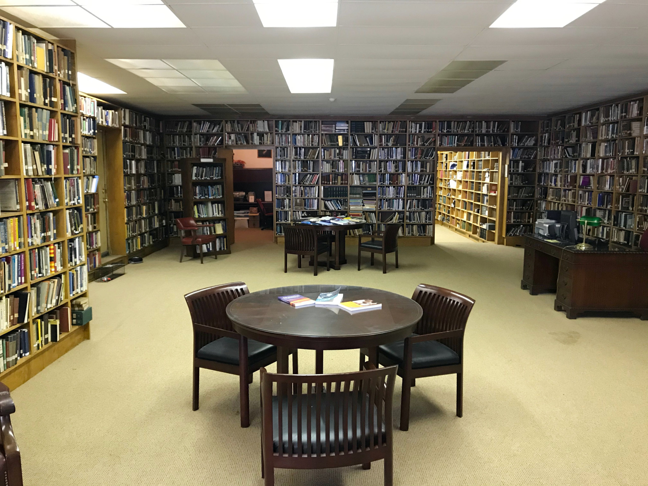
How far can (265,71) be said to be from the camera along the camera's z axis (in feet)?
19.7

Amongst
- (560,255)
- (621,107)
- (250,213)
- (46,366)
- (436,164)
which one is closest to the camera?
(46,366)

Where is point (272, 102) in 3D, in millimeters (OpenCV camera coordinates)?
(-919, -2488, 8539)

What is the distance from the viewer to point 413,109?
9273mm

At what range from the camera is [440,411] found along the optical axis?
128 inches

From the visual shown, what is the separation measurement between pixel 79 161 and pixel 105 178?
429 centimetres

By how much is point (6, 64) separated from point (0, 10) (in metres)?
0.76

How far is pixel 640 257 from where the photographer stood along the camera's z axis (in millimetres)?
5277

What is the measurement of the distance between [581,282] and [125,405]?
15.5ft

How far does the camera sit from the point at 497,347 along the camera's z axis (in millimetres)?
4469

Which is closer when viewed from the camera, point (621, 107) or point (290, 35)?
point (290, 35)

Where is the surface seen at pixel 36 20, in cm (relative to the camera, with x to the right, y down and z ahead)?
(-240, -186, 402)

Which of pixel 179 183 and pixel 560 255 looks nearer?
pixel 560 255

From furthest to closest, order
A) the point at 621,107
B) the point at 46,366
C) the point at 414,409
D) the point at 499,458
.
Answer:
the point at 621,107
the point at 46,366
the point at 414,409
the point at 499,458

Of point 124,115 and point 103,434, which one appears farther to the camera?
point 124,115

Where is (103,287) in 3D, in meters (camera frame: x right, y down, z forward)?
(-3.07, 0.62, 6.70)

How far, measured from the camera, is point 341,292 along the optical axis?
11.1 feet

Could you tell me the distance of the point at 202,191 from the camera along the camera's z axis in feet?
30.6

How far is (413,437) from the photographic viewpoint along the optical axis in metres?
2.92

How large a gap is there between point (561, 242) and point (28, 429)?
224 inches

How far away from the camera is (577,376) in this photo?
12.6 feet

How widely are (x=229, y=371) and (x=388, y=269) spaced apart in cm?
523

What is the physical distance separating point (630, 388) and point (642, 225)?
4.62 m
